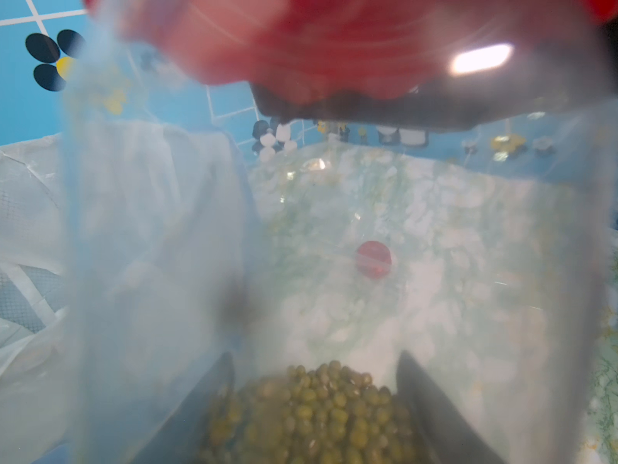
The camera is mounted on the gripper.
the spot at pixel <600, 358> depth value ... 33.4 cm
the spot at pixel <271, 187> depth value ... 64.4 cm
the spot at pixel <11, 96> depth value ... 35.2 cm
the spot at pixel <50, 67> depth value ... 36.7 cm
